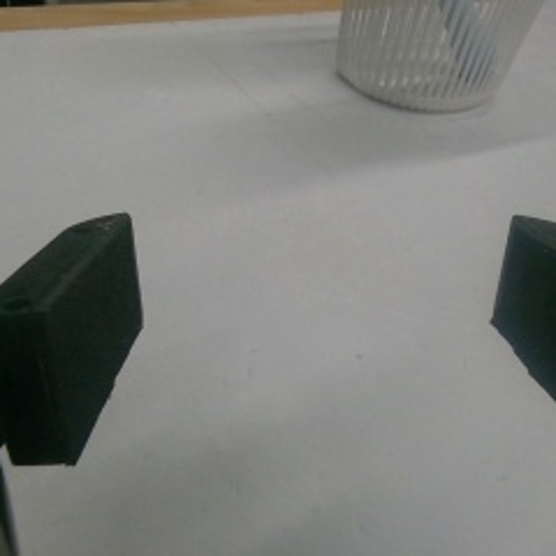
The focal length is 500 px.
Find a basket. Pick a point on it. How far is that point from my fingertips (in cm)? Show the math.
Where the fingertips would meet: pixel (317, 256), depth: about 10.8 cm
Basket: pixel (434, 54), depth: about 31.2 cm
Ahead = object depth - fingertip depth = 31.2 - 10.8 = 20.4 cm
Right of the fingertips: about 8.2 cm
Down from the fingertips: about -13.5 cm
Straight-line distance = sqrt(ahead^2 + right^2 + down^2) = sqrt(20.4^2 + 8.2^2 + (-13.5)^2) = 25.8 cm
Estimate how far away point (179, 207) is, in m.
0.234
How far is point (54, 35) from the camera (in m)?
0.342
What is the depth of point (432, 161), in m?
0.299
